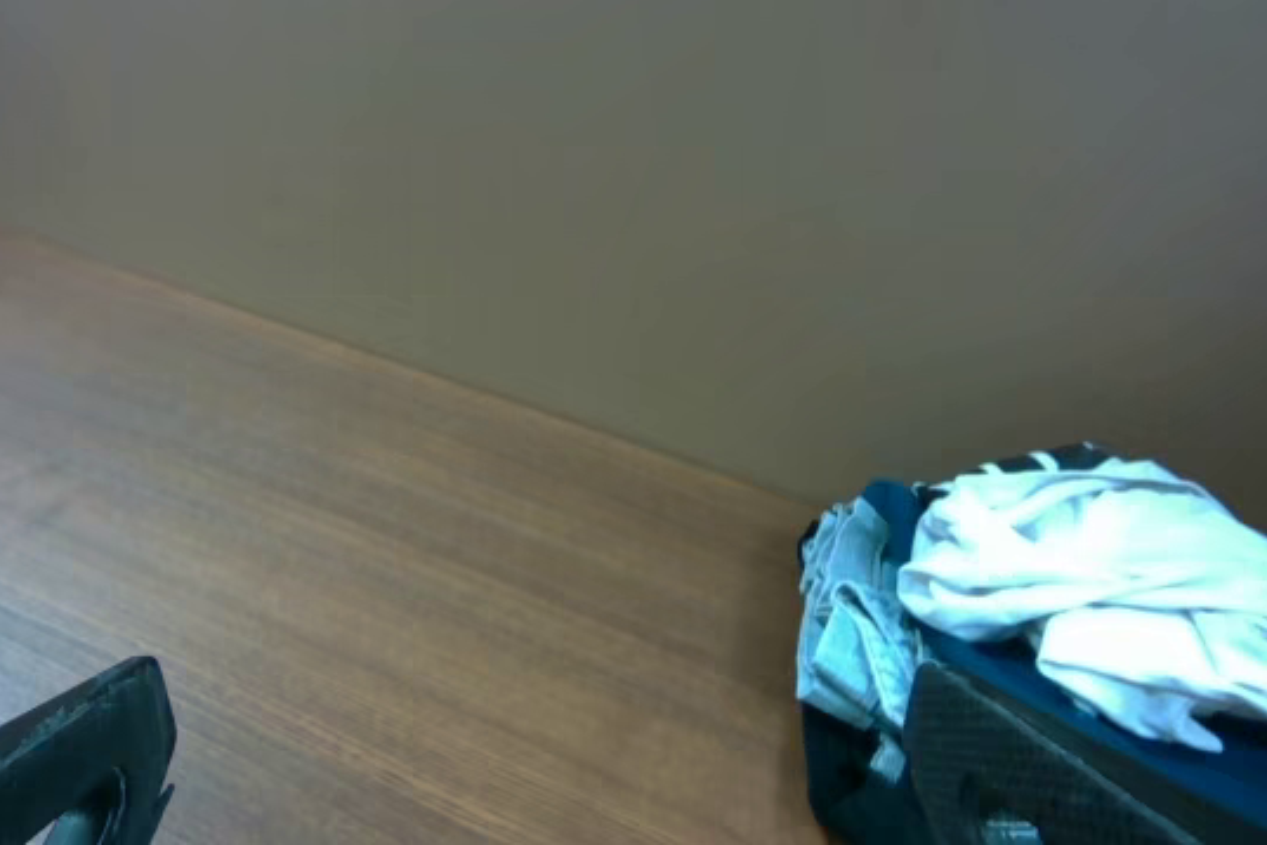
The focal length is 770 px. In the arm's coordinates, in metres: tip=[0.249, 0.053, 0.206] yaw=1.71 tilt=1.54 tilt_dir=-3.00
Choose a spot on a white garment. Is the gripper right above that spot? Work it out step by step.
White garment: at (1100, 560)
Going straight down, the gripper lands: below the picture
Gap right in the picture ~ 0.289 m
Gap up in the picture ~ 0.234 m
Picture right, in the arm's axes = (cos(yaw), sin(yaw)) = (cos(1.71), sin(1.71)) = (-0.139, 0.990)
Picture up, in the arm's axes = (-sin(yaw), cos(yaw)) = (-0.990, -0.139)
Move = gap right * picture right + gap up * picture up = 0.289 * (-0.139, 0.990) + 0.234 * (-0.990, -0.139) = (-0.272, 0.254) m
New position = tip + move = (0.249, 0.053) + (-0.272, 0.254) = (-0.023, 0.307) m
Length of the move = sqrt((-0.272)**2 + 0.254**2) = 0.372 m
Lined up (within 0.02 m)? 0.372 >= 0.02, so no
